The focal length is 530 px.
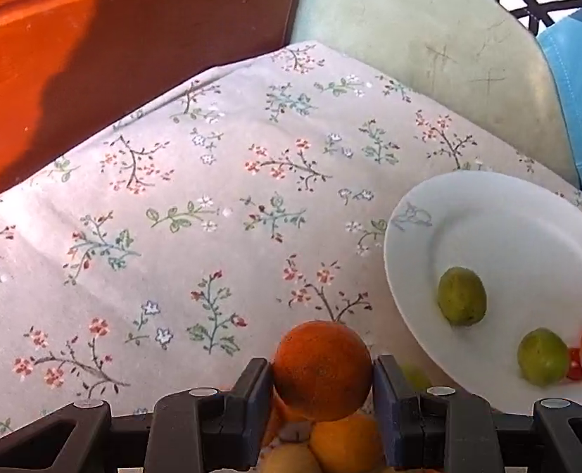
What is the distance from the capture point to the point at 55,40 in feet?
0.943

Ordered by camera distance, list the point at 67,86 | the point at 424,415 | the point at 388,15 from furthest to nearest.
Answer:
the point at 388,15, the point at 67,86, the point at 424,415

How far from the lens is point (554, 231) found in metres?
0.361

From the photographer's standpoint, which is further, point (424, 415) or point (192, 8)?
point (192, 8)

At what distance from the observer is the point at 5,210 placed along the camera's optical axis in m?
0.294

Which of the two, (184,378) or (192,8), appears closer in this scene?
(184,378)

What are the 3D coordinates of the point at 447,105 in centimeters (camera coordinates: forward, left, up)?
(45.4, -14.2, 12.0)

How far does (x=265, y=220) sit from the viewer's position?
13.10 inches

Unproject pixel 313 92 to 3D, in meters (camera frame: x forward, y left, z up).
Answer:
(0.438, -0.018, 0.123)

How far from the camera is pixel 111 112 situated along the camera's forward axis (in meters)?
0.367

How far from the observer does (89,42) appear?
311 millimetres

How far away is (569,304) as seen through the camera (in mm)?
318

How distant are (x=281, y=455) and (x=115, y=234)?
0.166 metres

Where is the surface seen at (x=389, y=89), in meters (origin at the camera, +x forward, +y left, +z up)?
(0.451, -0.087, 0.131)

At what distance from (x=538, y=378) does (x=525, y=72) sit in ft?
0.853

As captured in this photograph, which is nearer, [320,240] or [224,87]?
[320,240]

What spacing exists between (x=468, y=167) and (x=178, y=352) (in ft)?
0.896

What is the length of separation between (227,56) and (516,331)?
327mm

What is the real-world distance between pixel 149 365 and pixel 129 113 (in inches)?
8.44

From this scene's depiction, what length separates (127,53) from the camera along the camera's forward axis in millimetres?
346

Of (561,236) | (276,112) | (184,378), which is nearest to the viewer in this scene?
(184,378)

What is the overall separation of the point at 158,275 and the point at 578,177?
0.358m

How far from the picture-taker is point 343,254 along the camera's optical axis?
32.2cm
